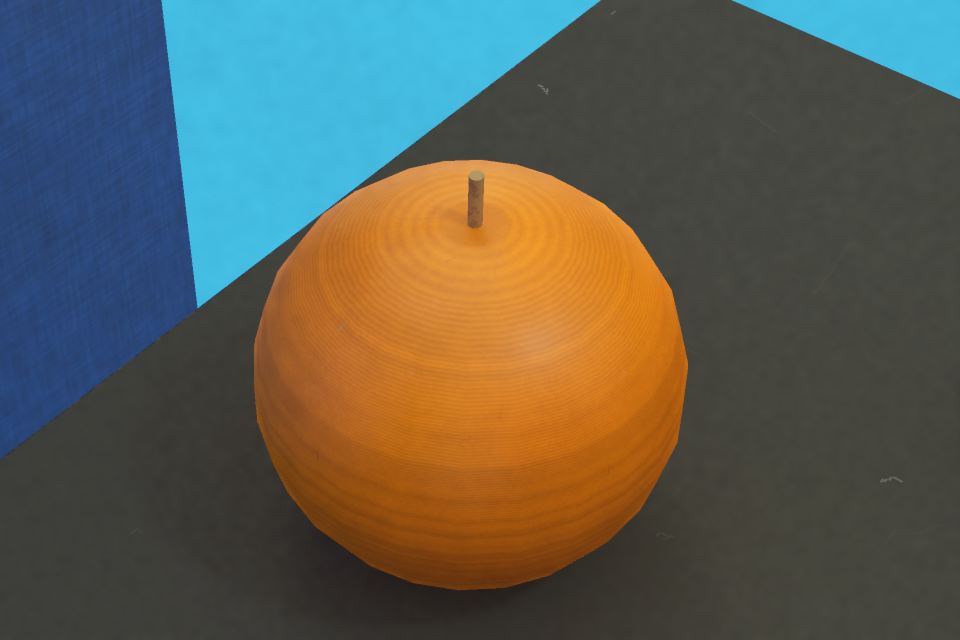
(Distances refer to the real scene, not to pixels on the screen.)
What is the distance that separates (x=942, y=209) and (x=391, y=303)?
6.76 inches

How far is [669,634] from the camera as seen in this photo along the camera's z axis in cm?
32.1

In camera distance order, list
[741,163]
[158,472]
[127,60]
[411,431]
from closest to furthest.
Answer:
[411,431] < [158,472] < [741,163] < [127,60]

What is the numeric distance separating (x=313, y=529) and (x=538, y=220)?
0.080 metres

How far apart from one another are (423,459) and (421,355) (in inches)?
0.65

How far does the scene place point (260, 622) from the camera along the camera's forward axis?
321 mm

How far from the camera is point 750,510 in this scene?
1.123 ft

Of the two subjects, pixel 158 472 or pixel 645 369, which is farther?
pixel 158 472

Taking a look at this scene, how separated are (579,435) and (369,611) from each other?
0.204ft

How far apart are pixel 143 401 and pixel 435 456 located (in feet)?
0.319

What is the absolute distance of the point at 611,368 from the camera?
28.8 centimetres

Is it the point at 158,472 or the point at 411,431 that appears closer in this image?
the point at 411,431

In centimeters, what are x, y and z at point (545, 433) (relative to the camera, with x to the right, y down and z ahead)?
(1.0, 1.8, 28.3)

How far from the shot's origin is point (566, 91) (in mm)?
435

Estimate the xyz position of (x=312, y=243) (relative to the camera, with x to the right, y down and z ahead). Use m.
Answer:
(-0.028, -0.013, 0.304)

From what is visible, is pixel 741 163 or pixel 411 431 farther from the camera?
pixel 741 163

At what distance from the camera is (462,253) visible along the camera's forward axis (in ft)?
0.946

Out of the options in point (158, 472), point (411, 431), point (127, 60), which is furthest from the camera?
point (127, 60)

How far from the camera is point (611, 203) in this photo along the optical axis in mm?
406

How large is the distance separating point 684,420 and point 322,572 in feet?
0.263

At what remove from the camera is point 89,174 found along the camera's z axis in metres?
0.658

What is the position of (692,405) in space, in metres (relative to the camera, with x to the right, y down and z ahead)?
(0.043, 0.017, 0.361)

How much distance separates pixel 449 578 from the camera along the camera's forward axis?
0.301 meters
